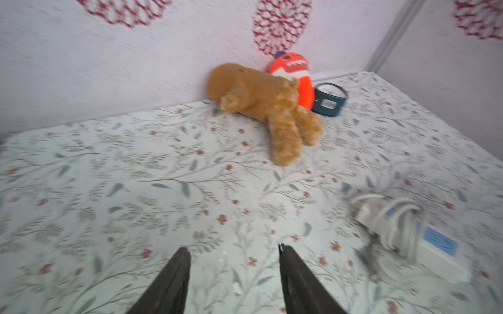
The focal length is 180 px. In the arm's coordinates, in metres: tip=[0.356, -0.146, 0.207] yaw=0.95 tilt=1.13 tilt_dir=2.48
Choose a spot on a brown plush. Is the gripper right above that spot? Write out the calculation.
Brown plush: at (247, 90)
Where the gripper would land: (229, 283)
Error right in the image ≈ 0.026 m
Error up in the image ≈ 0.317 m
Image right, in the arm's axes = (cos(yaw), sin(yaw)) = (cos(0.95), sin(0.95)) = (0.582, 0.813)
Image up, in the arm's axes = (-sin(yaw), cos(yaw)) = (-0.813, 0.582)
Move = error right * image right + error up * image up = 0.026 * (0.582, 0.813) + 0.317 * (-0.813, 0.582) = (-0.243, 0.206) m
Goal = tip + move = (0.356, -0.146) + (-0.243, 0.206) = (0.113, 0.060) m
Length of the move = sqrt((-0.243)^2 + 0.206^2) = 0.319 m
Lined up (within 0.02 m)? 0.319 >= 0.02, so no
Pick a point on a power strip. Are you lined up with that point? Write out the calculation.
Power strip: at (425, 244)
Where the gripper would land: (229, 283)
Error right in the image ≈ 0.276 m
Error up in the image ≈ 0.039 m
Image right, in the arm's axes = (cos(yaw), sin(yaw)) = (cos(0.95), sin(0.95)) = (0.582, 0.813)
Image up, in the arm's axes = (-sin(yaw), cos(yaw)) = (-0.813, 0.582)
Move = error right * image right + error up * image up = 0.276 * (0.582, 0.813) + 0.039 * (-0.813, 0.582) = (0.129, 0.247) m
Goal = tip + move = (0.356, -0.146) + (0.129, 0.247) = (0.485, 0.101) m
Length of the move = sqrt(0.129^2 + 0.247^2) = 0.279 m
Lined up (within 0.02 m)? 0.279 >= 0.02, so no
